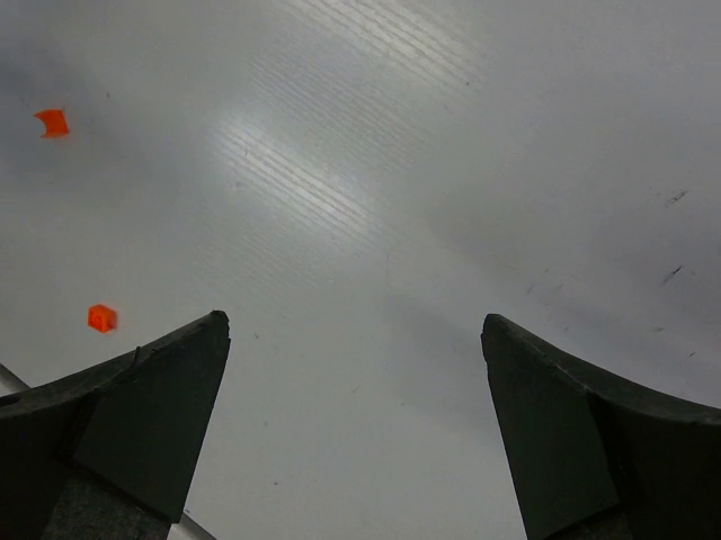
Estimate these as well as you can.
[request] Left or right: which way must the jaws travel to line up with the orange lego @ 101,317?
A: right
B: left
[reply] B
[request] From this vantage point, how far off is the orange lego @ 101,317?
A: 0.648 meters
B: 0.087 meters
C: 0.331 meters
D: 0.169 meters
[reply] C
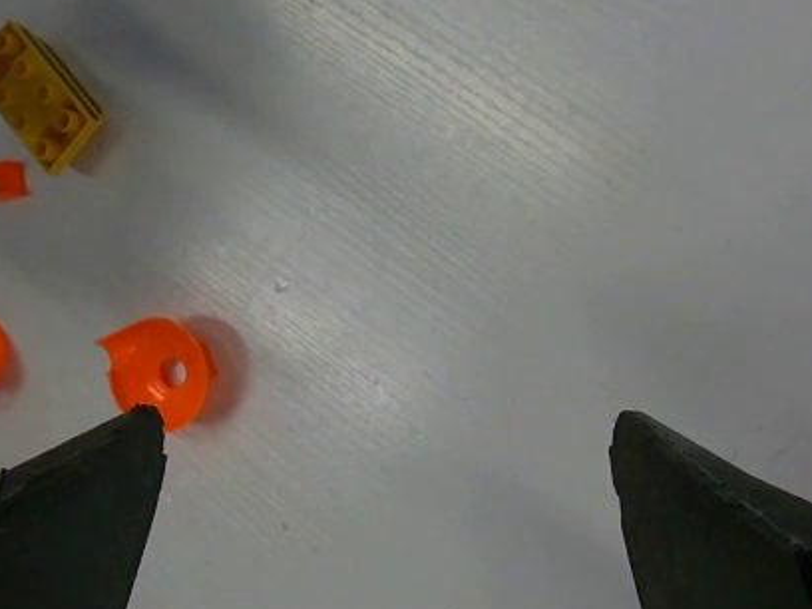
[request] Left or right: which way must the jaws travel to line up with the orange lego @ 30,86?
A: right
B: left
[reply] B
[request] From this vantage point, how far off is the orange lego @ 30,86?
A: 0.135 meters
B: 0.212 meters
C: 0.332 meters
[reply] C
